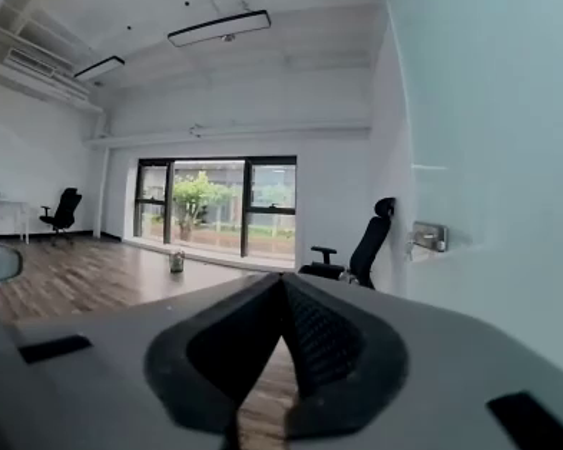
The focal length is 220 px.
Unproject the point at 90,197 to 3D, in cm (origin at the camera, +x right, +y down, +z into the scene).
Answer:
(-464.4, -41.7, 426.1)

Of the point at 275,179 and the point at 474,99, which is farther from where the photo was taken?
the point at 275,179

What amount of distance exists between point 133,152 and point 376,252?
5.19 m

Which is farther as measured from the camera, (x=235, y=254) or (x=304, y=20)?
(x=235, y=254)

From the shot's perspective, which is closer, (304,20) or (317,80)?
(304,20)

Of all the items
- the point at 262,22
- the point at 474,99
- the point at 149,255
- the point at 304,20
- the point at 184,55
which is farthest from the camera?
the point at 149,255

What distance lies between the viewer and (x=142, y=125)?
3826mm

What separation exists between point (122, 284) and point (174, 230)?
82.99 inches

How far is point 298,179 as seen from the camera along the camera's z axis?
11.068 ft

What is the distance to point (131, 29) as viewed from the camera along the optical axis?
2.00 meters

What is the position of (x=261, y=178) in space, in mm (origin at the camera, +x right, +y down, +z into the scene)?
(-363, -827, 3809)

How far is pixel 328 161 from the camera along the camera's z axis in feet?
10.39

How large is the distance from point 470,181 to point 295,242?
291.3cm

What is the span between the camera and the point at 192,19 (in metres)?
1.98

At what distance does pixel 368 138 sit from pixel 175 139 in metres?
3.35

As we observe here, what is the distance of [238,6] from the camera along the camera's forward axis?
1813mm

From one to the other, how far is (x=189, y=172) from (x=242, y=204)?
1414 mm

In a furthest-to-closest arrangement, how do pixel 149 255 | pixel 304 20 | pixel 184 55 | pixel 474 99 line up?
1. pixel 149 255
2. pixel 184 55
3. pixel 304 20
4. pixel 474 99

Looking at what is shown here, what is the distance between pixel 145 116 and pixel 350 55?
4.31m

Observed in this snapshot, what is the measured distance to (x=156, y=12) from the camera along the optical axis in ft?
5.78

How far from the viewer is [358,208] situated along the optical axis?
3.10 meters

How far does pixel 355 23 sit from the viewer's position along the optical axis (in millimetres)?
2007

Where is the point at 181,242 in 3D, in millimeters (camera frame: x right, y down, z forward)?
(-2122, 444, 4461)
